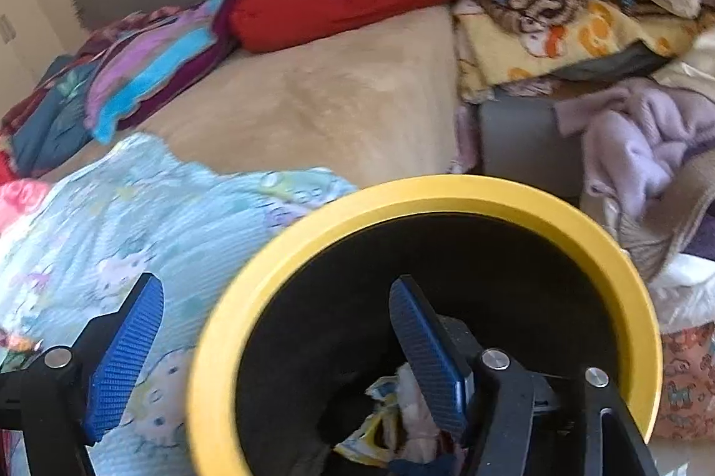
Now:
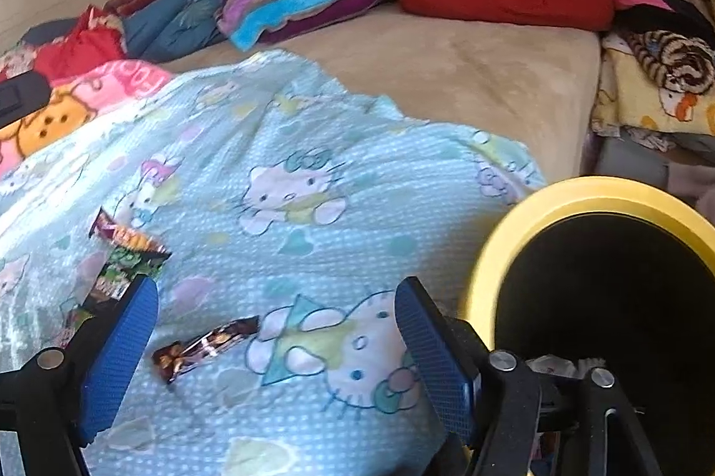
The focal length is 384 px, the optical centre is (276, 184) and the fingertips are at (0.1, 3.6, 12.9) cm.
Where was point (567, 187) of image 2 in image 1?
[324, 213]
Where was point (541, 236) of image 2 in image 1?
[304, 271]
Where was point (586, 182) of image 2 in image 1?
[349, 200]
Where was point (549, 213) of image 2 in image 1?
[302, 248]
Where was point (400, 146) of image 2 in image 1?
[196, 213]
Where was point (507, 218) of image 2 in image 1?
[246, 268]
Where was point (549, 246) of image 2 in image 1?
[331, 273]
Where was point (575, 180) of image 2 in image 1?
[340, 200]
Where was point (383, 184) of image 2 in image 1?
[182, 252]
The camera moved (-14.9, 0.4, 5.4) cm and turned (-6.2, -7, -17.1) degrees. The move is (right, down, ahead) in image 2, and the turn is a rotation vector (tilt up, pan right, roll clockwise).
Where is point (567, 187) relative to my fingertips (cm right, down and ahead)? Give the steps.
Match in image 1: (324, 213)
Lens distortion: too large to triangulate
Estimated depth ≈ 22.3 cm
Right of the camera ≈ 21.4 cm
Down from the camera ≈ 0.2 cm
From the fingertips = (right, down, depth) − fingertips = (21.4, 0.2, 22.3) − (0.1, 3.6, 12.9) = (21.3, -3.4, 9.4) cm
Is that point where the fingertips would close? no
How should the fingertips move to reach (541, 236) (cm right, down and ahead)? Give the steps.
Match in image 1: (304, 271)
Lens distortion: too large to triangulate
Estimated depth ≈ 22.0 cm
Right of the camera ≈ 18.5 cm
Down from the camera ≈ 3.7 cm
From the fingertips = (right, down, depth) − fingertips = (18.5, 3.7, 22.0) − (0.1, 3.6, 12.9) = (18.4, 0.1, 9.1) cm
Is that point where the fingertips would close? no
